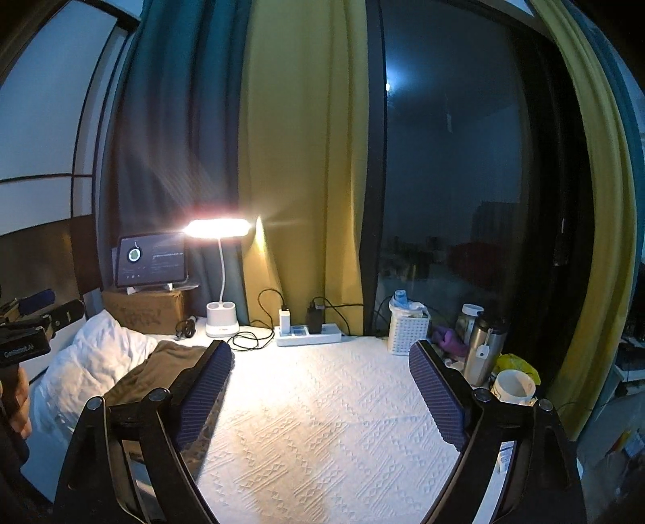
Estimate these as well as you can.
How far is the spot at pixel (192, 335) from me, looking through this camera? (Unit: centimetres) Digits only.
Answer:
65.0
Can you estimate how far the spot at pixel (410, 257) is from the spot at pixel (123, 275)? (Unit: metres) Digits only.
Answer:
0.858
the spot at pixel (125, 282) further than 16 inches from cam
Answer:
Yes.
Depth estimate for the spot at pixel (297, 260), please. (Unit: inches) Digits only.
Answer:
26.4
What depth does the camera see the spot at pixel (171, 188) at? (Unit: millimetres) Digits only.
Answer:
633
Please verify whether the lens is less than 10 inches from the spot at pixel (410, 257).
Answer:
No.
